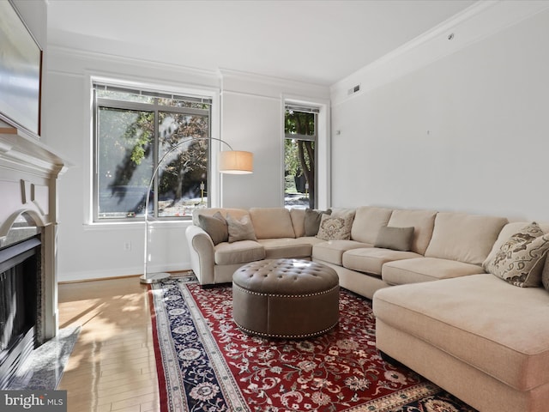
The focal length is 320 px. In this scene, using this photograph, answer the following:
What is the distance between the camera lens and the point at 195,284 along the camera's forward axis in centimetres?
369

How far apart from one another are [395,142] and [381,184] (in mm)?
582

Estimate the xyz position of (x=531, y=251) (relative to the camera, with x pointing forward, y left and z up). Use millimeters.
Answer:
(2031, -1648, -289)

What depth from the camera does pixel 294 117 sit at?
543 cm

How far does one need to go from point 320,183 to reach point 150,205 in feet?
9.09

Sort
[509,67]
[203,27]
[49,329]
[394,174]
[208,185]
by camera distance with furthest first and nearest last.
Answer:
[208,185], [394,174], [203,27], [509,67], [49,329]

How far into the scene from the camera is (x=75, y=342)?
2244mm

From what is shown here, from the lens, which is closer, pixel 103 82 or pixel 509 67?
pixel 509 67

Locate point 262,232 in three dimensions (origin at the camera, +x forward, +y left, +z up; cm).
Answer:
(431, 16, -36)

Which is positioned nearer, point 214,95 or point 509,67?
point 509,67

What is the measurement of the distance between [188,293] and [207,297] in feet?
0.87

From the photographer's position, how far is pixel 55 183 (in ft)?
7.86

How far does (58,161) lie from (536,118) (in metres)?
3.79

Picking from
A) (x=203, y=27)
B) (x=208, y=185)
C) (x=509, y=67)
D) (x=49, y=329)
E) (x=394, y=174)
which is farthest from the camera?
(x=208, y=185)

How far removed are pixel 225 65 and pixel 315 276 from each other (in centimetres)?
343

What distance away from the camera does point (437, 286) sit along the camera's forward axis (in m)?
1.97

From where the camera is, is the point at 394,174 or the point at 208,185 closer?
the point at 394,174

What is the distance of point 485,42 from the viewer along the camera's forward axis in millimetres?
3027

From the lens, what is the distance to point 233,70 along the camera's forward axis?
15.1 feet

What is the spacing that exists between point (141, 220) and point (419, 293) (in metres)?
3.74

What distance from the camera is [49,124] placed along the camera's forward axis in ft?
12.4

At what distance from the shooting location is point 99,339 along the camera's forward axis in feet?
7.53

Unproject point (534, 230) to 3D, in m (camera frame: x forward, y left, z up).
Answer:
(2.23, -1.84, -0.17)
